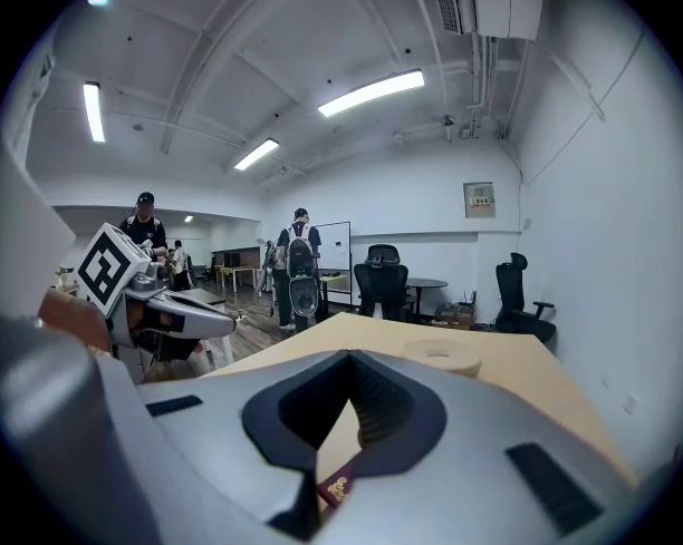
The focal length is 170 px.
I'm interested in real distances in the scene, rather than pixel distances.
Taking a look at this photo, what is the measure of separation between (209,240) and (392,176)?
251.17 inches

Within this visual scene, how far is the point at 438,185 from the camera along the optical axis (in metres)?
2.19

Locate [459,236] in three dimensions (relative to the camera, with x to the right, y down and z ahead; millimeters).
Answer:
(1774, -537, 2170)

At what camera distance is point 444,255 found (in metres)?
2.32

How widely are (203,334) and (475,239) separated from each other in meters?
2.90

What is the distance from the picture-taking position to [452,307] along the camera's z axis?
211.9cm

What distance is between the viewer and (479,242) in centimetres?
197.1

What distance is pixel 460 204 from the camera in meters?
2.04

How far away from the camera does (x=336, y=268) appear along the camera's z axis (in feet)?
10.32

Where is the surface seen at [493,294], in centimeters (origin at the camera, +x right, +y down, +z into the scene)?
(219.7, 34.0, 189.0)

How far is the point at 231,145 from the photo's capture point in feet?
8.56

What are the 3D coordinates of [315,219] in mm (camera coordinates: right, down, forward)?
(-583, -1176, 3577)

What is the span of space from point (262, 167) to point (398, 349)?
15.358ft

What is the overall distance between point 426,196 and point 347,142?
5.633ft

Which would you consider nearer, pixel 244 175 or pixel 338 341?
pixel 338 341

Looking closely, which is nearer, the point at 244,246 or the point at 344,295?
the point at 344,295

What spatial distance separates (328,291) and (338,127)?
302.8 cm

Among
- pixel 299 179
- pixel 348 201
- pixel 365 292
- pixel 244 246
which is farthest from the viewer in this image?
pixel 244 246

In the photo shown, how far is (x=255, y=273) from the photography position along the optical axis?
4.84m

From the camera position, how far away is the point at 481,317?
6.582ft

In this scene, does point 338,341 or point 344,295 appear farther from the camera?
point 344,295

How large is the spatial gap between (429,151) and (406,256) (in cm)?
183.7

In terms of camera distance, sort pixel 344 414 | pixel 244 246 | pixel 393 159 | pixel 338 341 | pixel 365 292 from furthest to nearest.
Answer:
pixel 244 246 > pixel 393 159 > pixel 365 292 > pixel 338 341 > pixel 344 414
